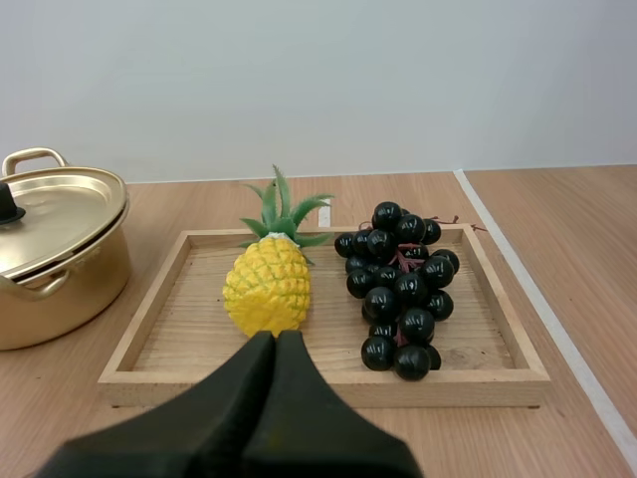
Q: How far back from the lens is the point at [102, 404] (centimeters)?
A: 24.3 cm
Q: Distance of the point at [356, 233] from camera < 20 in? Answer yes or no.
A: yes
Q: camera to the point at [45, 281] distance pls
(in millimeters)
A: 251 mm
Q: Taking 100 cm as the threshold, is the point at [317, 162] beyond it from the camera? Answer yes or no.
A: no
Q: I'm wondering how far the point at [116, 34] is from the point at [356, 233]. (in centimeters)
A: 32.7 cm
